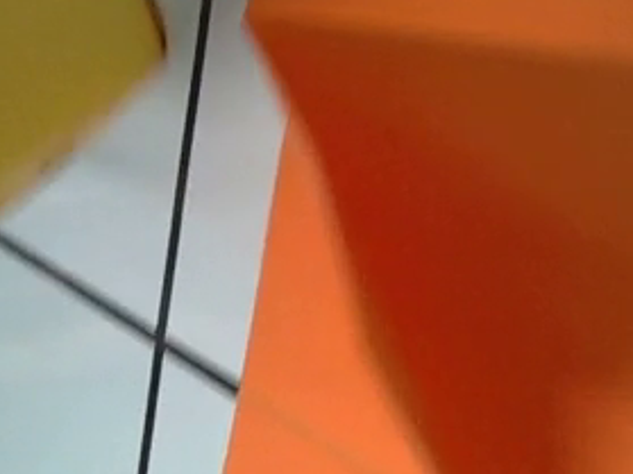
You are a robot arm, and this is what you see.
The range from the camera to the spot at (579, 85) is 13 cm.
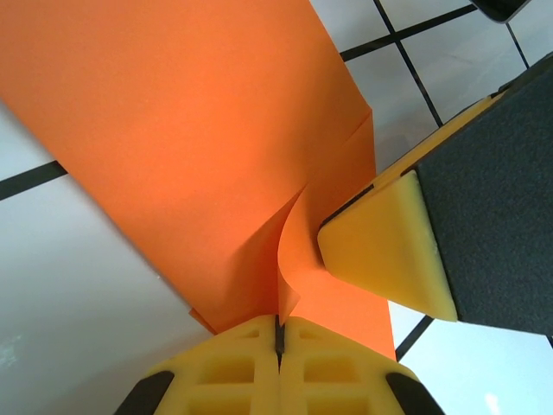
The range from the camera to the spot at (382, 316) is 12 cm.
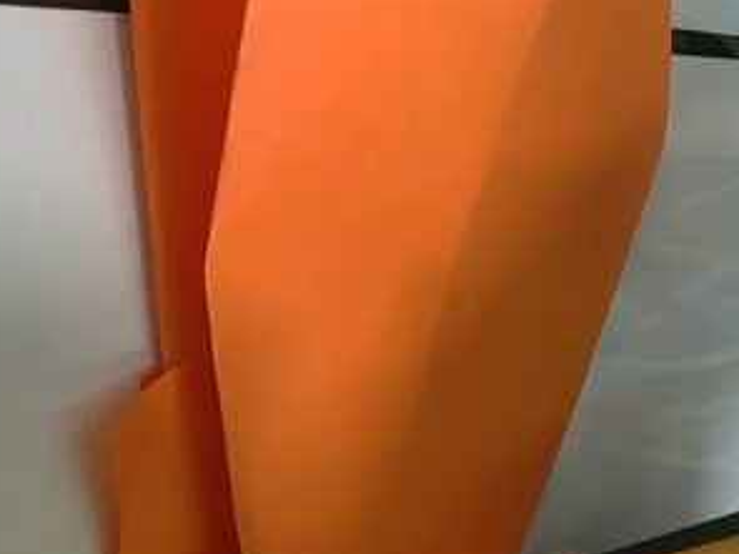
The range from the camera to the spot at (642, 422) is 16 cm.
